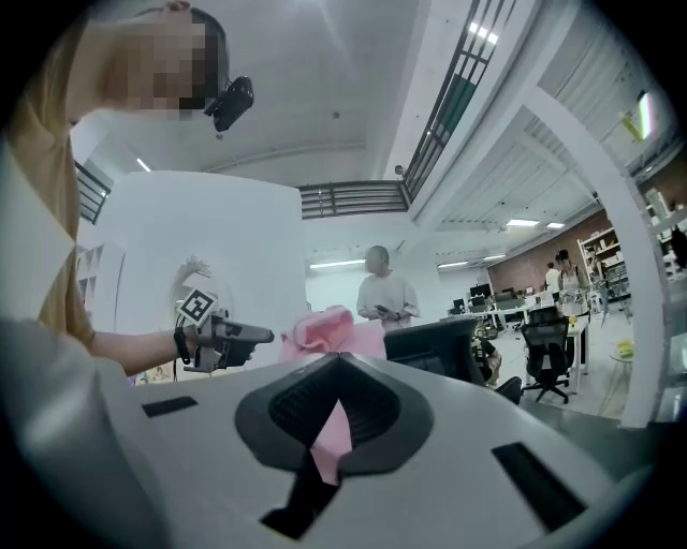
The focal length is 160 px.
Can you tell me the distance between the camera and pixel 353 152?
465.0cm

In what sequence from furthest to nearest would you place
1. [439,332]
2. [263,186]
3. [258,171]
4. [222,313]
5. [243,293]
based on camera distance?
[258,171] → [263,186] → [243,293] → [222,313] → [439,332]

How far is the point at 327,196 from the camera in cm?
322.9

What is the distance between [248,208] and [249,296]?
2.108ft

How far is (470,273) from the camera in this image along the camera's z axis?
533.6 cm

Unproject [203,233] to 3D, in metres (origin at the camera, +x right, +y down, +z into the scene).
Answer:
(-1.009, -0.283, 0.938)

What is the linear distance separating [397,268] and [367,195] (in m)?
2.012

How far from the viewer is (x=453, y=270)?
5.360 metres

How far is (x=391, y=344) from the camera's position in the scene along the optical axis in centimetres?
22.9

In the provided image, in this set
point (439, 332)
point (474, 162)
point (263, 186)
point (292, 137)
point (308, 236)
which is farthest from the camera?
point (292, 137)

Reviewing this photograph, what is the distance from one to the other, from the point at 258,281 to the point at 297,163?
5467mm

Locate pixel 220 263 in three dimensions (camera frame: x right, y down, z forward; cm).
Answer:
(-79.4, -5.9, 90.2)

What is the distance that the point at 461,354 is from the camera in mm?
245

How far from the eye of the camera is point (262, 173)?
4.810 meters

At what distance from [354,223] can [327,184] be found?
1.193 metres

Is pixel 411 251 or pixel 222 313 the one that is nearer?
pixel 222 313

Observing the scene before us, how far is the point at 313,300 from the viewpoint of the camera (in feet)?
12.632

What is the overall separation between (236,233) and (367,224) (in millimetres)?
2403

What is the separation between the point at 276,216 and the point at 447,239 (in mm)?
4162

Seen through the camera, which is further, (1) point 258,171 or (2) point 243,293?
(1) point 258,171

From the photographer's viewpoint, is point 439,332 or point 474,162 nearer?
point 439,332

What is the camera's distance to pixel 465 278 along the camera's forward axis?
5293 mm

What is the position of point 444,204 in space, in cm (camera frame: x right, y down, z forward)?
(151.0, -101.4, 207.1)
